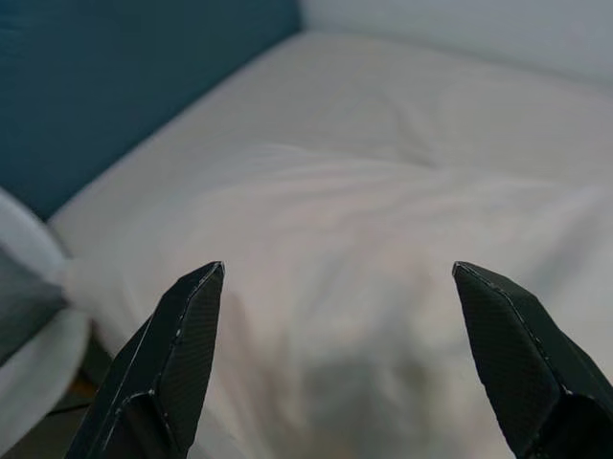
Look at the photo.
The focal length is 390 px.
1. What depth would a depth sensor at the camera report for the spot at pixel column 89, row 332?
Somewhere near 20.9 in.
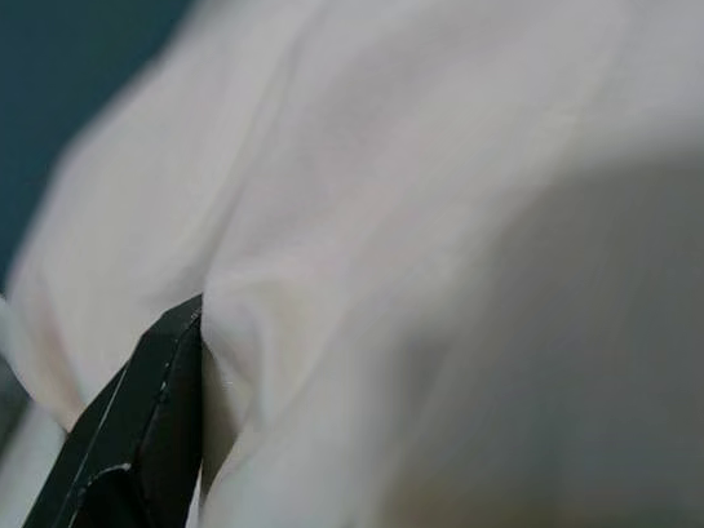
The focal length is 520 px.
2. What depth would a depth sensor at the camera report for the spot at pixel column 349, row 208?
Somewhere near 3.6 in.
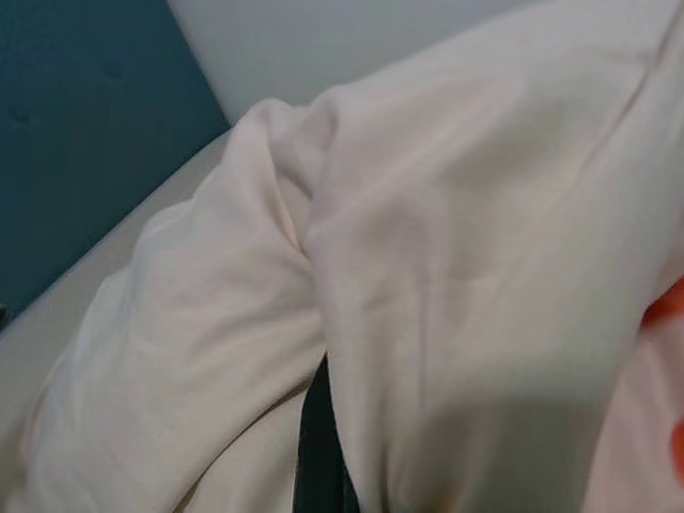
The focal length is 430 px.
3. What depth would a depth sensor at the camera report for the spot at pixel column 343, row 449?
Somewhere near 2.6 in.
